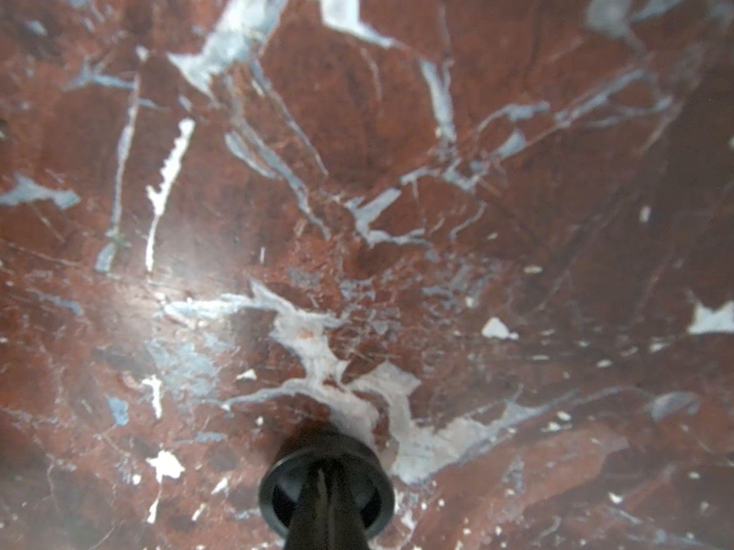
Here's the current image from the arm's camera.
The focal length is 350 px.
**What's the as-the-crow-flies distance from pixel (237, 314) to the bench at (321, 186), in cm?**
~3.4 cm

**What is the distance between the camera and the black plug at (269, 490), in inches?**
The black plug at (269, 490) sits about 3.4 in away.

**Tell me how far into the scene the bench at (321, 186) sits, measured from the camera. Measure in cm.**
Its depth is about 7.2 cm.

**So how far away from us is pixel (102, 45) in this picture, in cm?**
Depth: 5.9 cm.

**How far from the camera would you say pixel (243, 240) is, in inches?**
That's 2.9 in.

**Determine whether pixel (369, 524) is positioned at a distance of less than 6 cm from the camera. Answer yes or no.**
No

